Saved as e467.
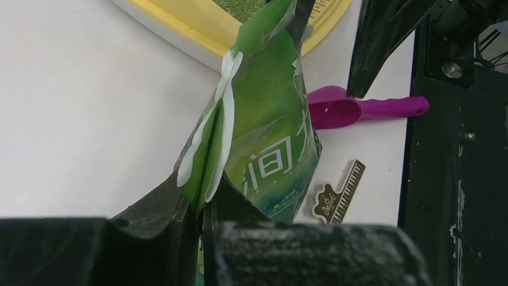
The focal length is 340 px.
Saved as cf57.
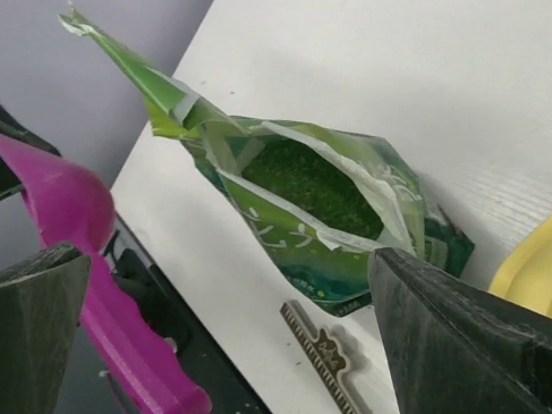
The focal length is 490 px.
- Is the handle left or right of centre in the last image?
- left
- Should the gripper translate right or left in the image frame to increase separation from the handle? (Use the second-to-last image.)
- left
